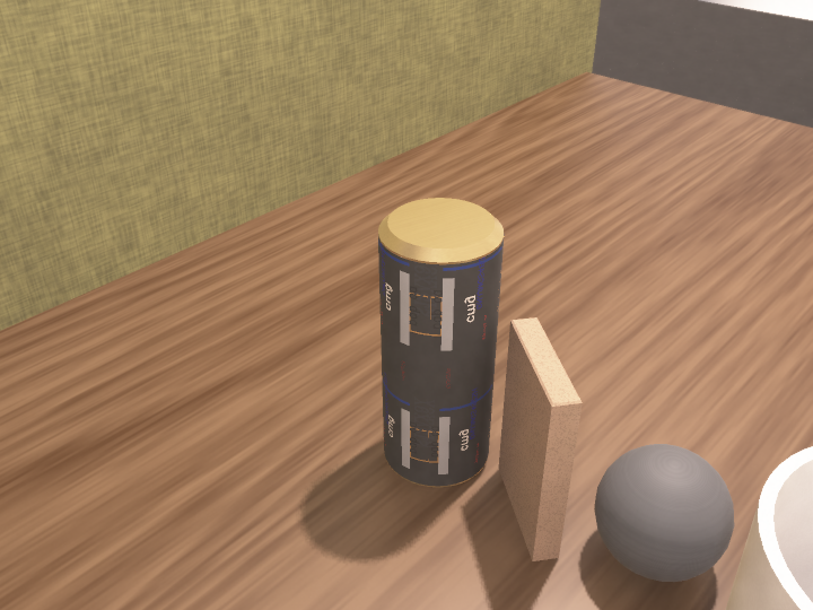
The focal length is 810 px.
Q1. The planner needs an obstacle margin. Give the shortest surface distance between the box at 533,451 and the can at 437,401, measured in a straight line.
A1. 0.6 cm

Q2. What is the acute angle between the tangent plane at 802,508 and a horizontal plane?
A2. 89°

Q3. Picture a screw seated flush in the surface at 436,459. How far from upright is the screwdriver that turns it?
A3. 90°

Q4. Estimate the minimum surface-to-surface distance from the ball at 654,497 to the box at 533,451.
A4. 1.4 cm

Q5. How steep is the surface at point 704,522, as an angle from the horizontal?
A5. 51°

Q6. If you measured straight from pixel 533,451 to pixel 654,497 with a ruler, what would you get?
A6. 5.1 cm

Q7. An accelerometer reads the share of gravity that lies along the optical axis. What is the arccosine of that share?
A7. 56°

